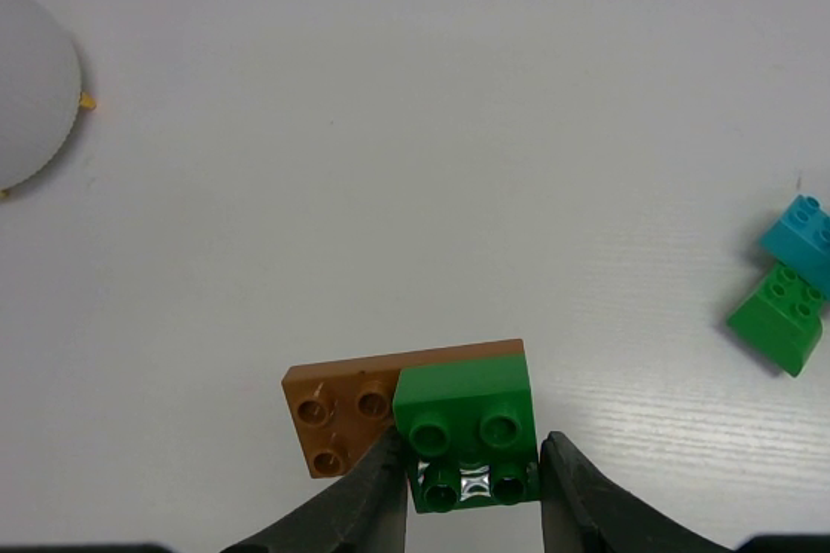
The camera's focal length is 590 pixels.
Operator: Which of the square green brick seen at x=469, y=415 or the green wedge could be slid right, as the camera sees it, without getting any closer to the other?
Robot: The green wedge
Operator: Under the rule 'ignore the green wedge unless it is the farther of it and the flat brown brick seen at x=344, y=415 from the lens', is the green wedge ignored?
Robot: No
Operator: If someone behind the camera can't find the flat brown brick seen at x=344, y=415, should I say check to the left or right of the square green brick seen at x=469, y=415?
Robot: Left
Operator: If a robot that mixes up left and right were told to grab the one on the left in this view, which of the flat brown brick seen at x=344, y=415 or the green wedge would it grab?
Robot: The green wedge
